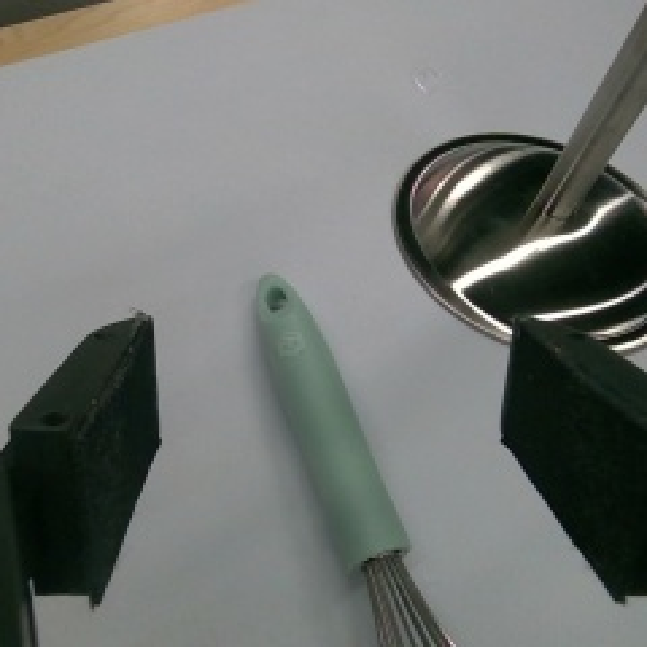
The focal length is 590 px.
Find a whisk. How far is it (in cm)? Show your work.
Pixel: (370, 535)
Edge pixels: (315, 480), (369, 456)
Size in pixels = √((369 − 315)² + (480 − 456)²) = 59 px
Real size ≈ 2.0 cm
Depth = focal length × real size / size in pixels = 590 × 2.0 / 59 = 20.0 cm
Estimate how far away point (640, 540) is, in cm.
7.1
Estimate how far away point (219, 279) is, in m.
0.269
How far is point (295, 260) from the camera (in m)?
0.278
